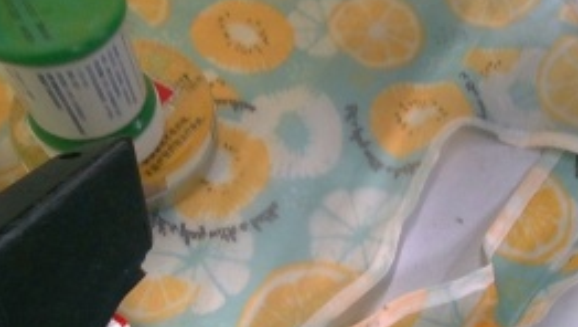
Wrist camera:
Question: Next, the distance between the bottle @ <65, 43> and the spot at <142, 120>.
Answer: Approx. 3.8 cm.

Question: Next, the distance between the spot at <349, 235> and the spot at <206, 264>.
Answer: Approx. 5.5 cm.

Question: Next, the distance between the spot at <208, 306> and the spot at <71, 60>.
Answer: Approx. 8.9 cm.

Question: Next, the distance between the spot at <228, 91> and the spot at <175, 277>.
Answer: Approx. 8.6 cm.

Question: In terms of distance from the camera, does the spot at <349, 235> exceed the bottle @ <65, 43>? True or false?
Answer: True.

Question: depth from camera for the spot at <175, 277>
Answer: Approx. 17.5 cm.

